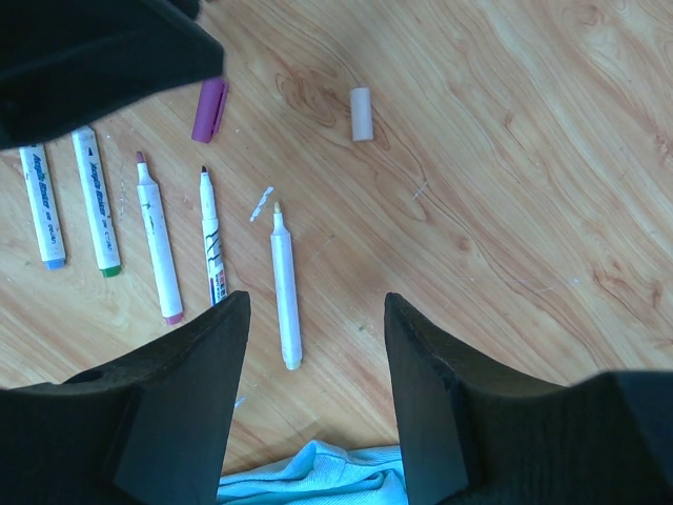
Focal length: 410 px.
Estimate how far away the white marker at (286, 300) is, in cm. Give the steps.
Actual size ≈ 11.2 cm
Endpoints: (277, 202), (293, 370)
Size in the image = √((293 − 277)² + (370 − 202)²) = 169 px
Depth = focal length × actual size / size in the image = 410 × 11.2 / 169 = 27.2 cm
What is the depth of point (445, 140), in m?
0.260
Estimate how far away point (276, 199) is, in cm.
26.5
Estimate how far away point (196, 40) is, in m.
0.141
